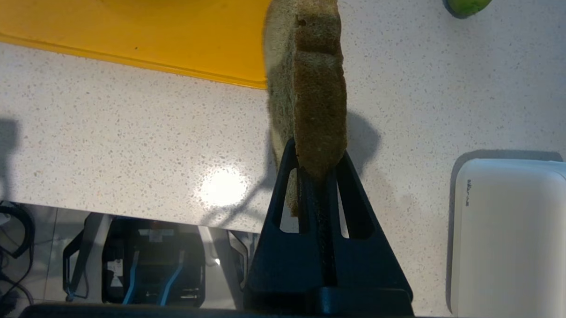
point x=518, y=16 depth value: 42.7 centimetres
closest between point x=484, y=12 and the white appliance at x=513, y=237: the white appliance at x=513, y=237
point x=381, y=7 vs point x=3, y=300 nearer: point x=381, y=7
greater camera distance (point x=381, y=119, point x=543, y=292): point x=381, y=119
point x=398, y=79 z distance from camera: 41.1 centimetres
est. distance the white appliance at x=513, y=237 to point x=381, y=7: 32.5 centimetres
